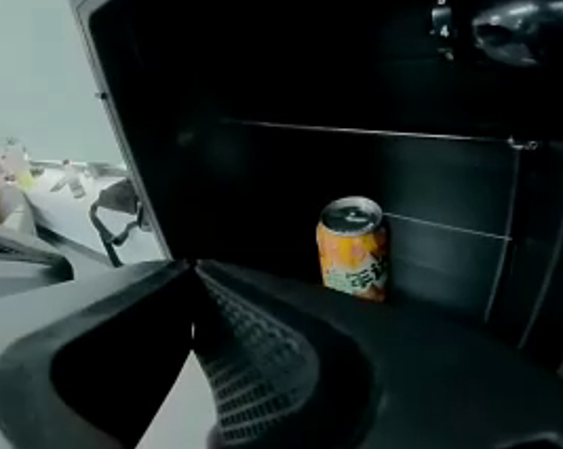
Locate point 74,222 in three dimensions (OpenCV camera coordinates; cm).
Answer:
(-106.5, 5.2, 149.5)

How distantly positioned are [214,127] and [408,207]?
0.309m

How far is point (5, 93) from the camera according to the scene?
1315 mm

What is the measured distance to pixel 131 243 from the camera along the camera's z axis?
1280 mm

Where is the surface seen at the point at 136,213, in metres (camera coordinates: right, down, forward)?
(-0.553, -0.017, 1.172)

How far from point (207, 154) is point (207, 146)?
10mm

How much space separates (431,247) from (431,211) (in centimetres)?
6.3

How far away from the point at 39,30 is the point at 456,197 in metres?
1.490

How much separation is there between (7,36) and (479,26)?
1.837 meters

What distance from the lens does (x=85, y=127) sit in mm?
1193

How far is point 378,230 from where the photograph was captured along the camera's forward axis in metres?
0.292

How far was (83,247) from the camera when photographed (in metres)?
1.637

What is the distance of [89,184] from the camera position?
1.419 metres

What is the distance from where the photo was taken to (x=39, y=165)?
5.730 ft

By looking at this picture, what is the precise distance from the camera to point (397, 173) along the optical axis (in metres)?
0.469

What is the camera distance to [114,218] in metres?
1.261

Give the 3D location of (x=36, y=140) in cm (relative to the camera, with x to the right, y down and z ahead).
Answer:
(-144.0, -40.9, 149.9)
